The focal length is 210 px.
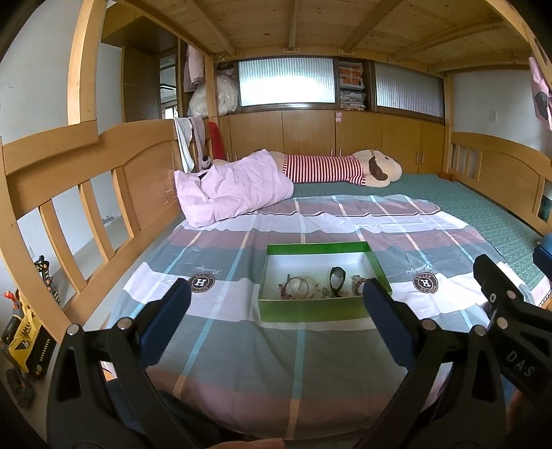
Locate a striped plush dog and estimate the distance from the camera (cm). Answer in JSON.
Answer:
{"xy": [341, 169], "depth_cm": 127.6}

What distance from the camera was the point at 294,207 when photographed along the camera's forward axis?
96.3 cm

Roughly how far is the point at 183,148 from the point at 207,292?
0.704 m

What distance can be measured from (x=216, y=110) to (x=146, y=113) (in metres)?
1.442

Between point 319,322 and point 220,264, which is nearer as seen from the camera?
point 319,322

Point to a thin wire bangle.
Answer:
[302,280]

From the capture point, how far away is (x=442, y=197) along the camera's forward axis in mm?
993

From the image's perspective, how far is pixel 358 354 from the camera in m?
0.315

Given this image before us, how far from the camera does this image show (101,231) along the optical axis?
1.388 feet

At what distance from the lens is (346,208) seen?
3.006 ft

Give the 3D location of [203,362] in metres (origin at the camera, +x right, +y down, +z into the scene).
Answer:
(-0.137, 0.268, 0.315)

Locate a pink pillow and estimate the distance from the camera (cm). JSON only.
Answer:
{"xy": [234, 188], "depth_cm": 90.1}

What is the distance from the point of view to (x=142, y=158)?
615 mm

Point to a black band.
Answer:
(336, 277)

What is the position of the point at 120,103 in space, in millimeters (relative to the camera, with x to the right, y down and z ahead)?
(-1599, -1186, 1496)

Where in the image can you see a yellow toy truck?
[24,338]

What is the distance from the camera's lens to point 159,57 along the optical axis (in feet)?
6.354

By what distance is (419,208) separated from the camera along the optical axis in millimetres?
863

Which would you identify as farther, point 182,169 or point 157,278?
point 182,169

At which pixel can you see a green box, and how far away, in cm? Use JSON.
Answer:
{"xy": [312, 310], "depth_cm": 38.7}

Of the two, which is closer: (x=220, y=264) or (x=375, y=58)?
(x=220, y=264)

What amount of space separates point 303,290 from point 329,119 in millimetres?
1295

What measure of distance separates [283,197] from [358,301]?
705 millimetres
